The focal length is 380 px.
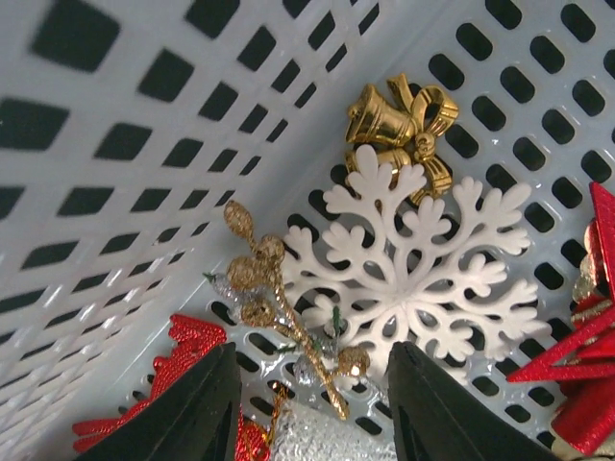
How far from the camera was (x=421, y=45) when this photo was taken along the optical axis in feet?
0.311

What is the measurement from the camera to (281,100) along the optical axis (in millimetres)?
76

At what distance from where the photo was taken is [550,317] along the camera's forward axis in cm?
11.1

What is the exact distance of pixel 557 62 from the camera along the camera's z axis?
0.094 meters

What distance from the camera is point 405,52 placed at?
3.74 inches

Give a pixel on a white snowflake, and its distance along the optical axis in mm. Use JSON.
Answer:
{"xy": [423, 260], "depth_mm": 104}

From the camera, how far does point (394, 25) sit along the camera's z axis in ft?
0.289

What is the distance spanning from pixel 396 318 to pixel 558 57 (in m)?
0.080

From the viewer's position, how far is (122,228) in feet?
0.212

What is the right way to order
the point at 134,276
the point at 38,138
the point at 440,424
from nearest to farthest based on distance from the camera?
1. the point at 38,138
2. the point at 440,424
3. the point at 134,276

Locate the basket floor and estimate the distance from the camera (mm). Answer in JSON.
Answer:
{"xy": [538, 106], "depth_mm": 96}

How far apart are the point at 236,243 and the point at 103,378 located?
0.220 feet

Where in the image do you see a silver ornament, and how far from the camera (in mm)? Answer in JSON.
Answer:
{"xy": [317, 434], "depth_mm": 116}

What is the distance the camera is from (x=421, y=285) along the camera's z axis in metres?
0.106

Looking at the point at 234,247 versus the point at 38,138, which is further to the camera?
the point at 234,247

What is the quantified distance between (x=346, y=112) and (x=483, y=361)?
0.283ft

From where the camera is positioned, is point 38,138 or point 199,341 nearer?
point 38,138

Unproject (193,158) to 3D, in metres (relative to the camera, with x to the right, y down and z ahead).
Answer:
(-0.020, -0.013, 0.067)

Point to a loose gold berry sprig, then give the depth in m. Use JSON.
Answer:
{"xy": [301, 336], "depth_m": 0.108}

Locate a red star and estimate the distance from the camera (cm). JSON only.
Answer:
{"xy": [586, 371], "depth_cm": 10.6}

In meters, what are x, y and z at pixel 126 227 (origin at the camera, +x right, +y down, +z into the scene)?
(-0.031, -0.001, 0.065)

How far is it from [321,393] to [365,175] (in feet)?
0.231
